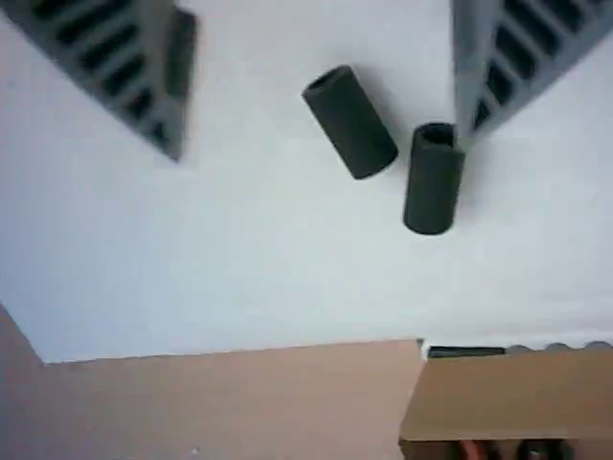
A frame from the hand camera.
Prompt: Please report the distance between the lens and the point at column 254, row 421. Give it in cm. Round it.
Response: 24 cm

